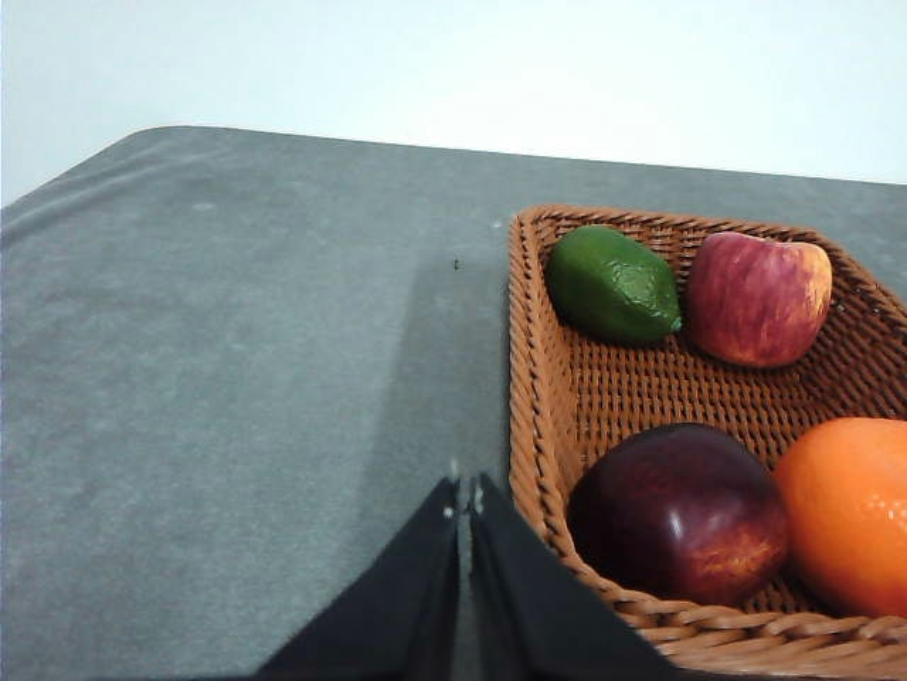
- required jaw opening for the green fruit at x=612, y=290: 0.058 meters
- the green fruit at x=612, y=290 length: 0.082 meters
- deeper object, the dark red-purple round fruit at x=678, y=517 vs the green fruit at x=612, y=290: the green fruit
- the brown woven wicker basket z-depth: 0.332 meters
